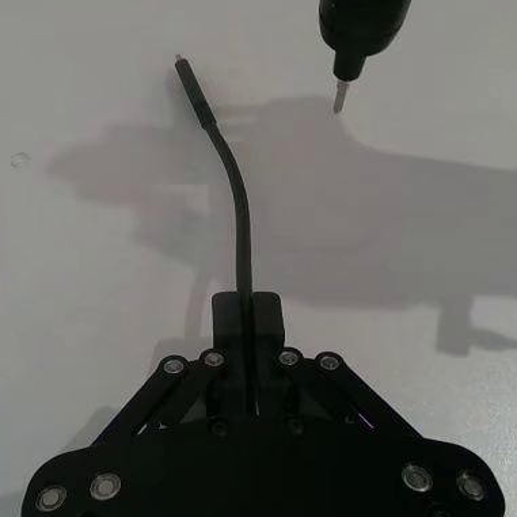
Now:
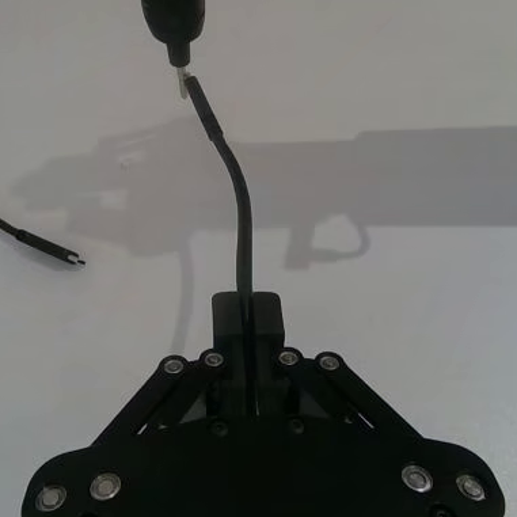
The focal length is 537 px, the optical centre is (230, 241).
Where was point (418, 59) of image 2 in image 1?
[408, 29]
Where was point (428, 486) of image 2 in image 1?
on the gripper
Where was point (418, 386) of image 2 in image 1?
hidden
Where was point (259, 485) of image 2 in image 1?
on the gripper
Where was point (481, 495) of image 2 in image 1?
on the gripper
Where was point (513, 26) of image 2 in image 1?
out of view
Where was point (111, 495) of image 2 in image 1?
on the gripper
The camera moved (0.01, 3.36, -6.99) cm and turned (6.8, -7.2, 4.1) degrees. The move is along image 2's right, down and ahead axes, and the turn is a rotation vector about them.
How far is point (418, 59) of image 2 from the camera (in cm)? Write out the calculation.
Match in image 1: (408, 29)
Lens distortion: small
Without the rotation = (408, 29) rotated by (-6.8, 7.2, -4.1) degrees = (464, 77)
Parallax in x = 464 - 418 = 46 px
Pixels from centre = 464 - 230 = 234 px
Depth = (focal length * move right - pixels from centre * move ahead) / parallax = (537 * 0.01 - 234 * (-6.99)) / 46 = (5.37 - (-1635.66)) / 46 = 1641.03 / 46 = 35.7 cm
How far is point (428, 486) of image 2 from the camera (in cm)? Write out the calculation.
Match in image 1: it moves with the camera, so can't triangulate
Depth by eye ≈ 10.0 cm
